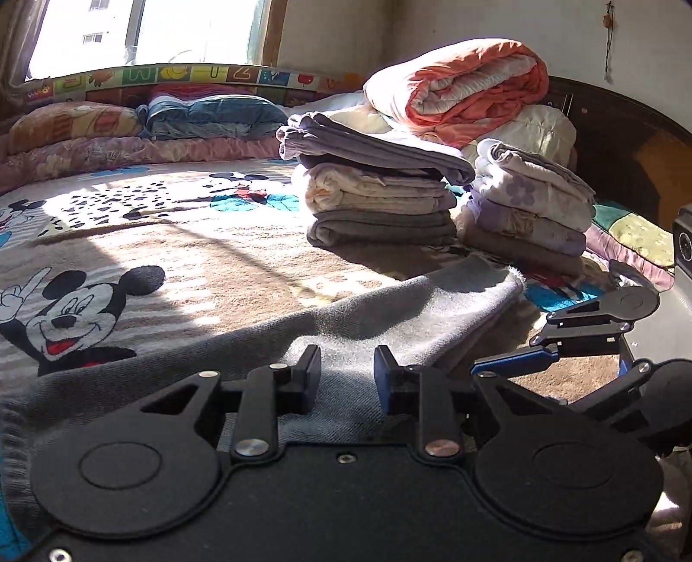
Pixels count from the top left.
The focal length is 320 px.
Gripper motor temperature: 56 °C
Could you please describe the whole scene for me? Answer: A black robotic gripper is held over a bed, close to a grey knitted piece of clothing that is spread out, and another robot arm reaches in from the right. Behind it are two stacks of folded clothes, a rolled coral-coloured quilt and some other bedding. Sunlight comes in through a window at the back left.
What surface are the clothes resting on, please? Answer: A bed with a cartoon-print cover
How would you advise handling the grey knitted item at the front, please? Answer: Grip it gently by an edge and lift slowly so that the knit doesn't stretch or snag.
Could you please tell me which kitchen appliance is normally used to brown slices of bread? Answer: A toaster
How far away from the viewer does the grey knit garment seen at (389, 302) sit? Report lengths in inches. Round it. Answer: 11
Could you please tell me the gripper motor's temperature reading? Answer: 56 °C
